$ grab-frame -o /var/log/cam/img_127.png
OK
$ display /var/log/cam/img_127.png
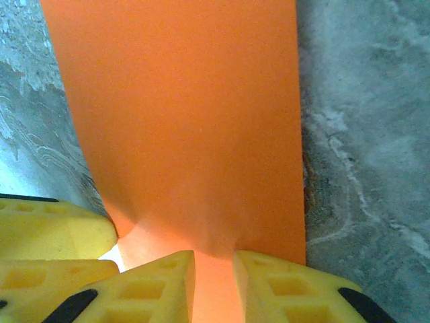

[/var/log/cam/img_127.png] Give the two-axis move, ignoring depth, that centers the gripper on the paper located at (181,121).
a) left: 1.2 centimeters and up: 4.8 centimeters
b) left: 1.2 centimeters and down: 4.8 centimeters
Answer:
a
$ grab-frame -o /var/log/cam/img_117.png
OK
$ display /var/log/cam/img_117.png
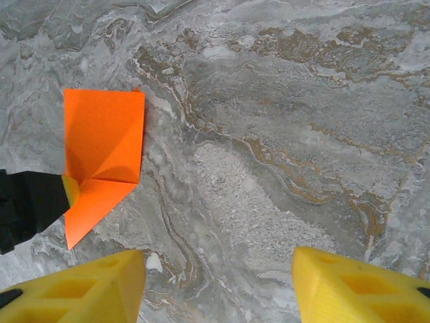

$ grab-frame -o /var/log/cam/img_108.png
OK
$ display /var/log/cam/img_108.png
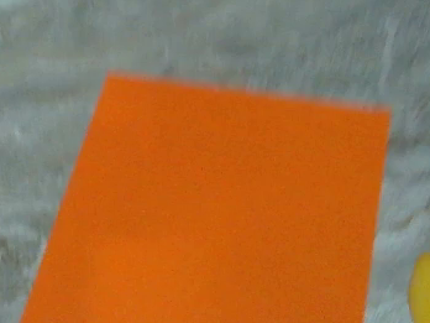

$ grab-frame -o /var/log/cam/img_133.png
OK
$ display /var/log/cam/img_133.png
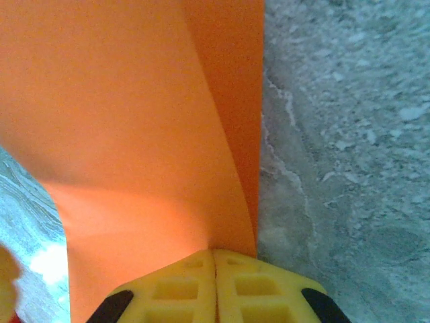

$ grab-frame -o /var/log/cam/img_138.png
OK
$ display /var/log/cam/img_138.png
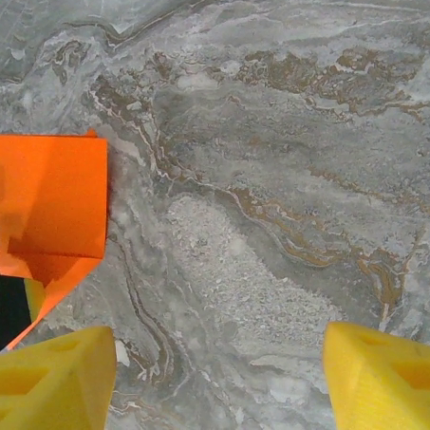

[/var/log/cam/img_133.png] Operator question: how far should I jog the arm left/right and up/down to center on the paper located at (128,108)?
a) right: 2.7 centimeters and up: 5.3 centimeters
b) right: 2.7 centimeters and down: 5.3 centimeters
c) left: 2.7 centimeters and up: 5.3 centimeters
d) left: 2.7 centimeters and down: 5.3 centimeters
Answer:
c
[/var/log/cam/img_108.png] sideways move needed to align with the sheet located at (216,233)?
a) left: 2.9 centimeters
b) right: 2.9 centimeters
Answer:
b
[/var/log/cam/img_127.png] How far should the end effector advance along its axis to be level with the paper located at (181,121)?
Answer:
1.1 centimeters
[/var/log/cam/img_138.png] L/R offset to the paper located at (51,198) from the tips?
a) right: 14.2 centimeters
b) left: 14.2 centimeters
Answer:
b
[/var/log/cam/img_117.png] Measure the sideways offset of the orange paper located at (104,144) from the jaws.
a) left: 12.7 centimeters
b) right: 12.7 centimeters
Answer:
a
